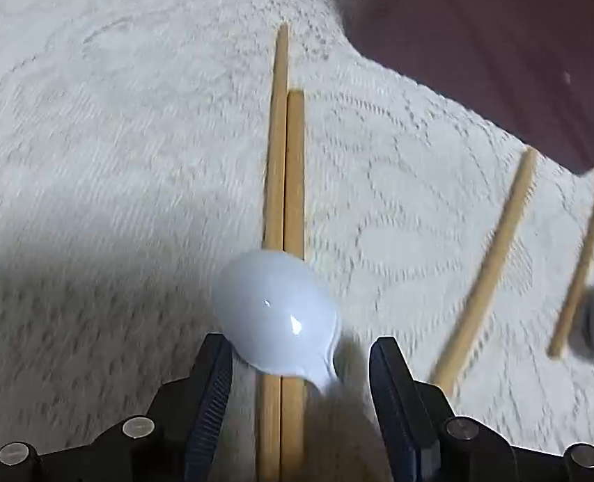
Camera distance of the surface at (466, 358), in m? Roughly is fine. 0.16 m
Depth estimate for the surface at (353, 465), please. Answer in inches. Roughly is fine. 5 in
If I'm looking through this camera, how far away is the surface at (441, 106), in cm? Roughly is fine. 22 cm
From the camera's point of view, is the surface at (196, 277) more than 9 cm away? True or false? true
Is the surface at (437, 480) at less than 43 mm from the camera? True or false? false
